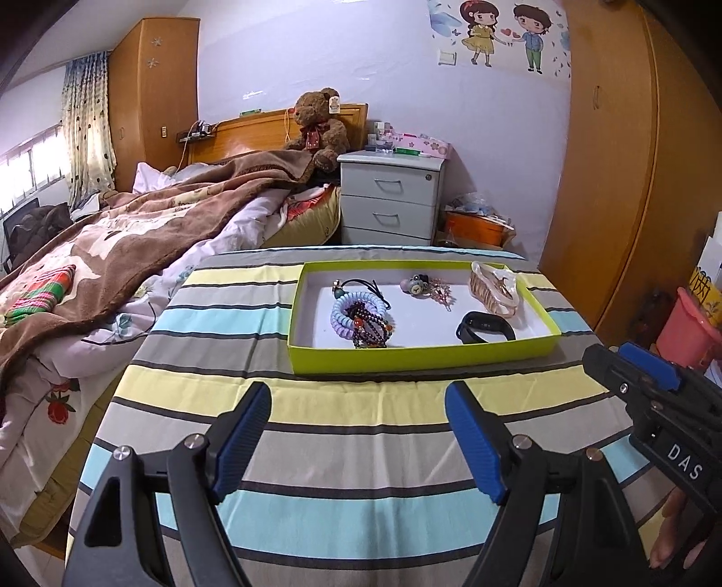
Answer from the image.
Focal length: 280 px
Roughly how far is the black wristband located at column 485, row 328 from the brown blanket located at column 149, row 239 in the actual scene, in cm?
78.9
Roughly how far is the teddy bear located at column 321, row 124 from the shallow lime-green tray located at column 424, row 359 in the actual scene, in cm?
123.3
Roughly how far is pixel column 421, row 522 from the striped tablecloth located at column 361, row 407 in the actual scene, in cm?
10.4
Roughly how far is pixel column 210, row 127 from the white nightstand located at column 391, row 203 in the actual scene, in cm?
155.9
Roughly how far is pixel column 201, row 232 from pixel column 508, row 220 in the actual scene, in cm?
140.8
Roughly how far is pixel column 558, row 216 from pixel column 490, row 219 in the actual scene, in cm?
37.8
